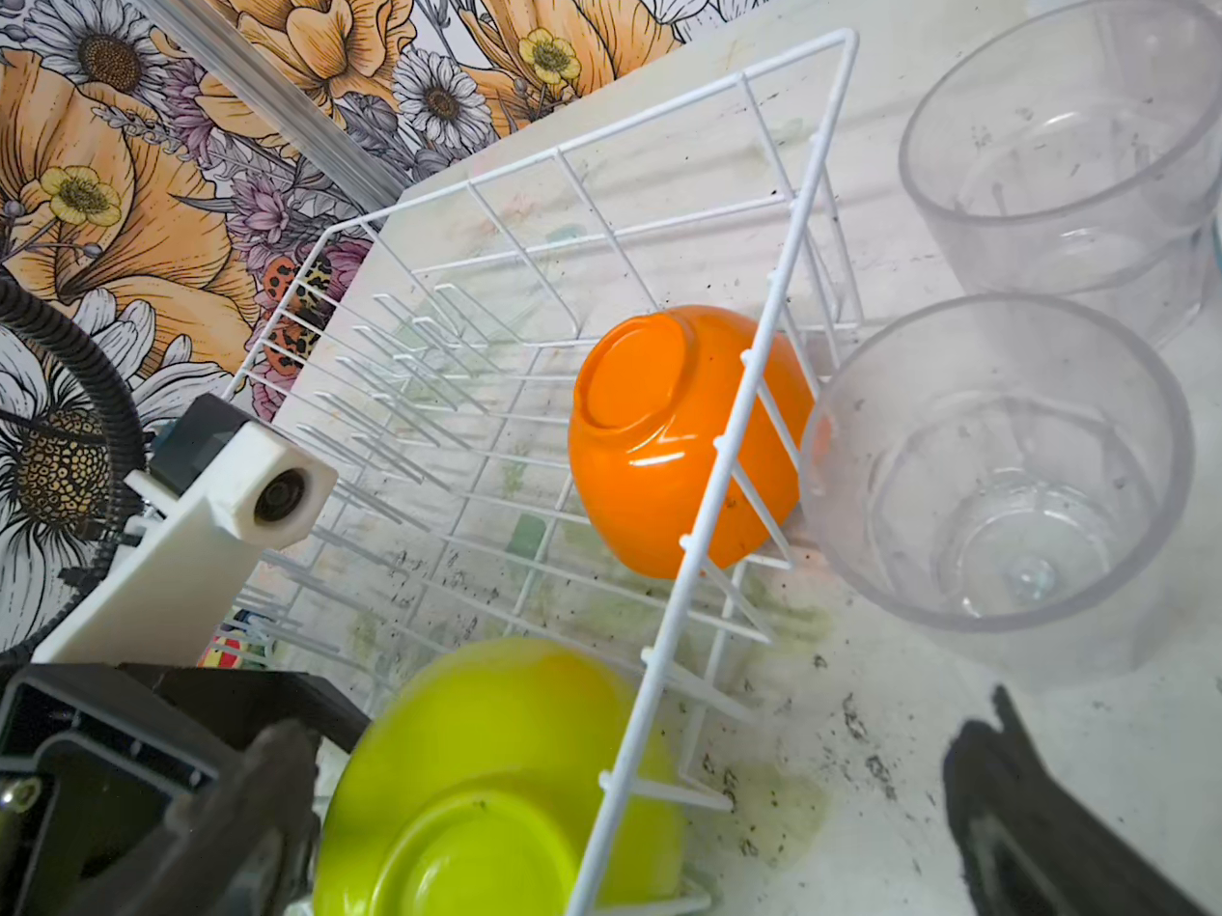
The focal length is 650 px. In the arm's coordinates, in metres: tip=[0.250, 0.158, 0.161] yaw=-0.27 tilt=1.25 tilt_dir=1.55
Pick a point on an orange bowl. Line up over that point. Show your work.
Orange bowl: pixel (671, 436)
Going straight down, the gripper lands at: (930, 867)
Gap right in the image ≈ -0.035 m
Gap up in the image ≈ 0.117 m
Image right, in the arm's axes = (cos(yaw), sin(yaw)) = (cos(-0.27), sin(-0.27)) = (0.964, -0.267)
Image up, in the arm's axes = (-sin(yaw), cos(yaw)) = (0.267, 0.964)
Move = gap right × image right + gap up × image up = -0.035 × (0.964, -0.267) + 0.117 × (0.267, 0.964) = (-0.003, 0.122) m
Goal = tip + move = (0.250, 0.158) + (-0.003, 0.122) = (0.247, 0.280) m
Distance to move = √((-0.003)² + 0.122²) = 0.122 m
Lined up before the move (within 0.02 m)? 0.122 ≥ 0.02, so no
